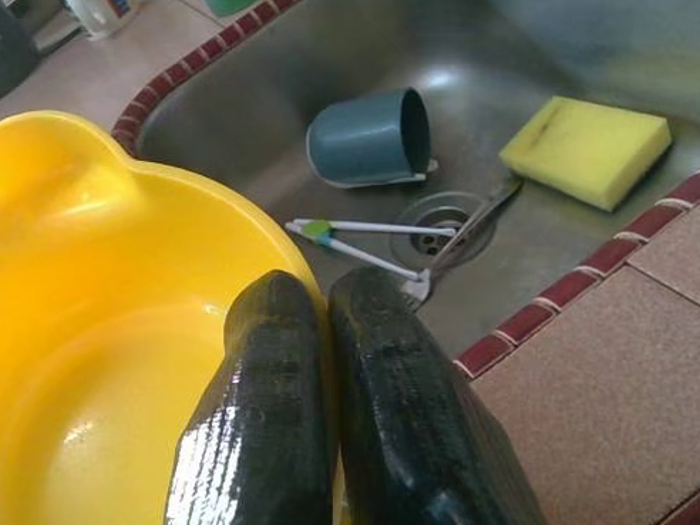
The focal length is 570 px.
the yellow sponge width (real): 3.6 inches
depth to the yellow sponge: 15.9 inches
